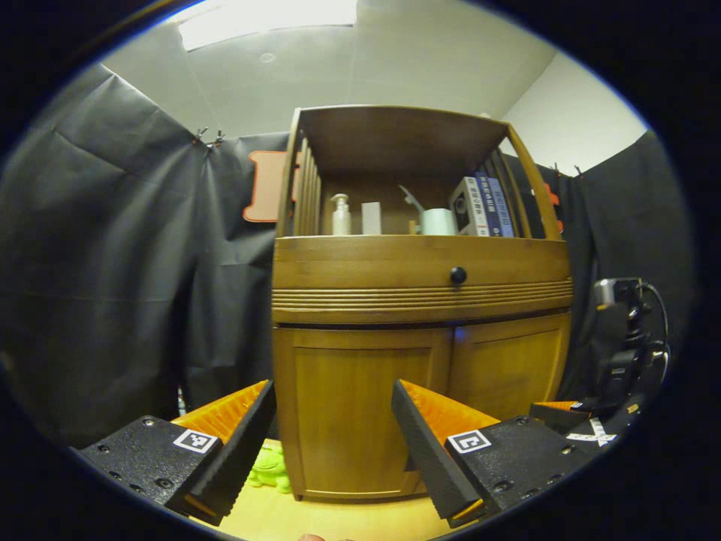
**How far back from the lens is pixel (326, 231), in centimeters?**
69.2 cm

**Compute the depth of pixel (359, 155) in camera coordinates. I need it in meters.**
0.661 m

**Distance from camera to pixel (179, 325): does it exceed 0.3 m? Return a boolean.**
true

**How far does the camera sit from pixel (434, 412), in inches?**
4.1 in

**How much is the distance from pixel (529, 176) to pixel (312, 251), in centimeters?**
52.4 cm

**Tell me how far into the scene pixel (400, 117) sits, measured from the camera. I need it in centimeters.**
49.6 cm

